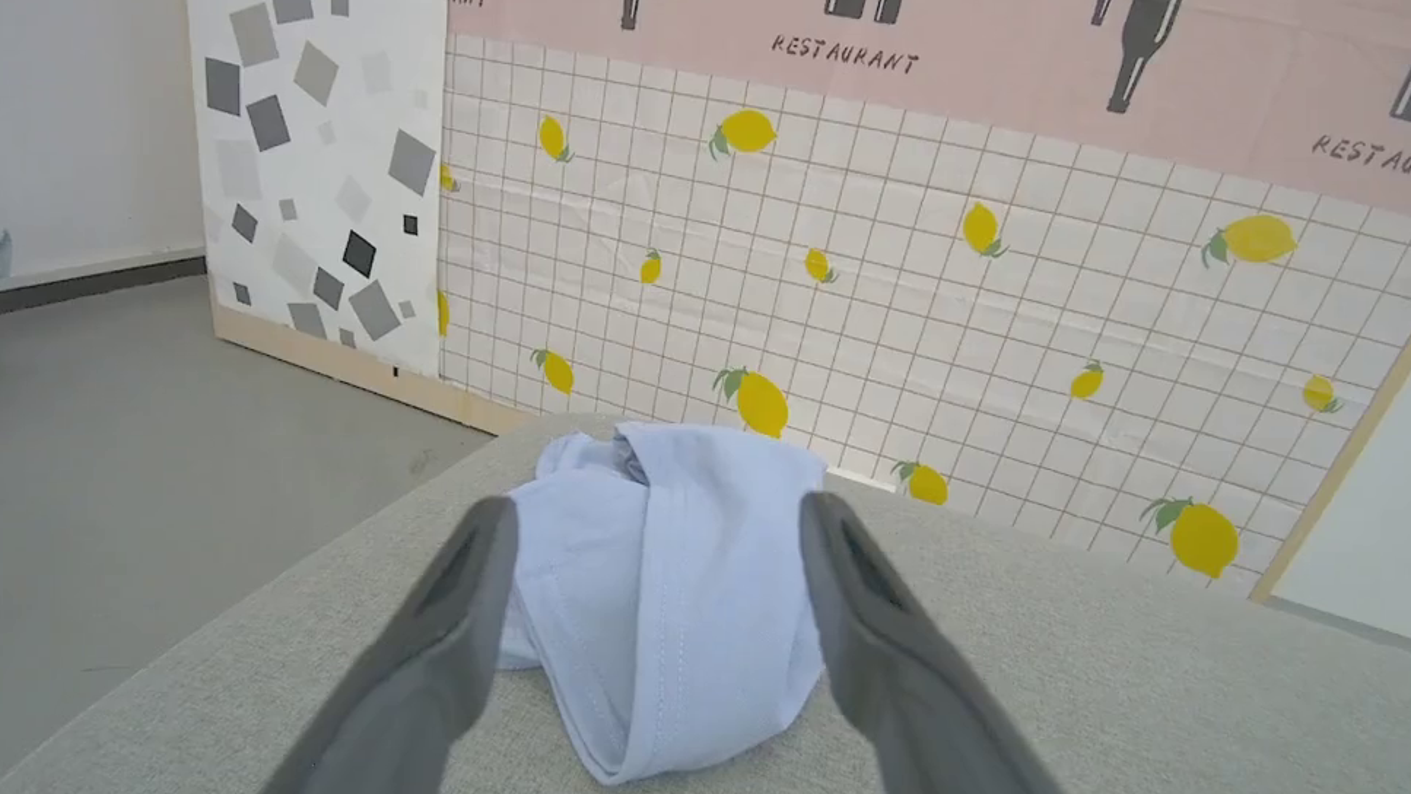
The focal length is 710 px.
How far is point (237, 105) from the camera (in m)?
1.240
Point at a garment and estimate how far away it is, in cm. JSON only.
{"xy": [663, 619], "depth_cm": 27.4}
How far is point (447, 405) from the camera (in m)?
1.325
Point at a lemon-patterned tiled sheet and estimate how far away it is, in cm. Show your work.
Pixel: (1071, 334)
Edges: (442, 200), (1363, 414)
Span in pixels = √((1363 - 442)² + (414 - 200)²) = 946 px
Actual span ≈ 125.7 cm
Depth = focal length × actual span / span in pixels = 710 × 125.7 / 946 = 94.3 cm
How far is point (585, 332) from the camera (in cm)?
114.3
